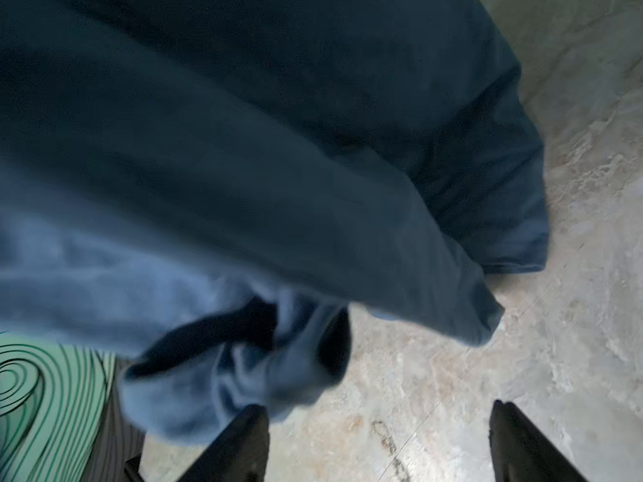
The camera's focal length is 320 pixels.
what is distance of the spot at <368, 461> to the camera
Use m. Around 0.310 meters.
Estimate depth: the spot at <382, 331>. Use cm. Roughly 31.3 centimeters.
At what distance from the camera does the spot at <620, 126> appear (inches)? 7.7 inches.
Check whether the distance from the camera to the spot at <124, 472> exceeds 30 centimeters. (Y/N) Y
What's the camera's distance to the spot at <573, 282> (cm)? About 20.9 centimeters from the camera.
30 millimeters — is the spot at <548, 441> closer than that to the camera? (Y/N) N
